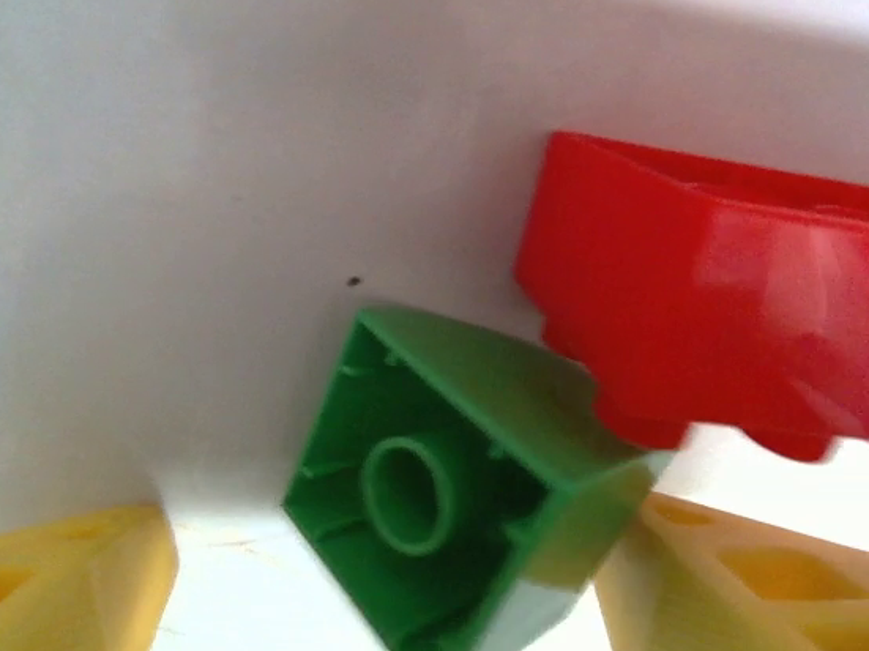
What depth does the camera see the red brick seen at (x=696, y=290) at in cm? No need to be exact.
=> 5
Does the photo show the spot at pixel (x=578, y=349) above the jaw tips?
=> yes
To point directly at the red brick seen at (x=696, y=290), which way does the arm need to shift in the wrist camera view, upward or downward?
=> up
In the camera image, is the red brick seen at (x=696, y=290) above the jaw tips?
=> yes
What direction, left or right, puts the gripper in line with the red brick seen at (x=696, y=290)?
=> right
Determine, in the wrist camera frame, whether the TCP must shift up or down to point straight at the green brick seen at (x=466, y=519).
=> up
